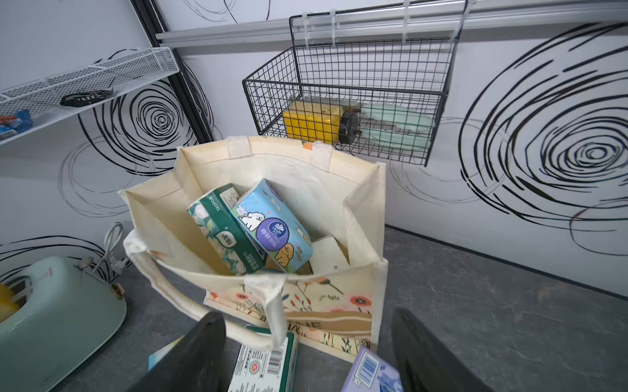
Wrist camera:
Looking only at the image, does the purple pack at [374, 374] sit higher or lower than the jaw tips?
Lower.
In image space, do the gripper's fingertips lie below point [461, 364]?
No.
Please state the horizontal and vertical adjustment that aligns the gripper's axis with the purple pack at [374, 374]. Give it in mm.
94 millimeters to the right and 266 millimeters down.
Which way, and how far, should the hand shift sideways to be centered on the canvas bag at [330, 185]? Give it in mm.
31 millimeters to the right.
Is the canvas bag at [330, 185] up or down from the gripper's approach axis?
Down.
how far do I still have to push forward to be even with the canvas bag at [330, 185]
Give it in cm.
23.0 centimeters.
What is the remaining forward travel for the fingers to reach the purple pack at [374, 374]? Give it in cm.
11.2 centimeters.
